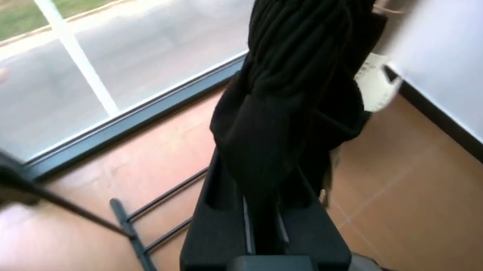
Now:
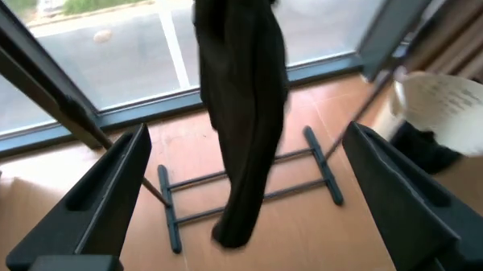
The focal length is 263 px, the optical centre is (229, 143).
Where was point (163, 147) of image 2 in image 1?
[110, 180]
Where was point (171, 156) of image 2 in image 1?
[120, 186]
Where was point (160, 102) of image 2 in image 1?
[93, 135]
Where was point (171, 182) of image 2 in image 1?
[128, 213]
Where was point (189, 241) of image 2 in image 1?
[164, 264]
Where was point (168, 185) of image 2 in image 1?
[127, 216]
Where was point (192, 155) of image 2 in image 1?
[143, 178]
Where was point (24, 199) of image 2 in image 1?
out of view
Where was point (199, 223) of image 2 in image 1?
[169, 243]
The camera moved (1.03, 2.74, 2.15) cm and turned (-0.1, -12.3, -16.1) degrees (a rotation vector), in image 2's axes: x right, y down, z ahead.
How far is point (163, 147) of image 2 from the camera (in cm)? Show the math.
Same point in image 1: (110, 180)
Lens distortion: small
Corrected for the turn = (110, 180) rotated by (0.1, 12.3, 16.1) degrees = (167, 152)
Parallax in y = 152 - 147 = 5 px, too small to triangulate
Depth by eye ≈ 145.0 cm
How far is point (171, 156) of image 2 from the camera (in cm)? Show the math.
Same point in image 1: (120, 186)
Lens distortion: small
Corrected for the turn = (120, 186) rotated by (0.1, 12.3, 16.1) degrees = (174, 160)
Parallax in y = 160 - 156 = 4 px, too small to triangulate
Depth by eye ≈ 142.6 cm
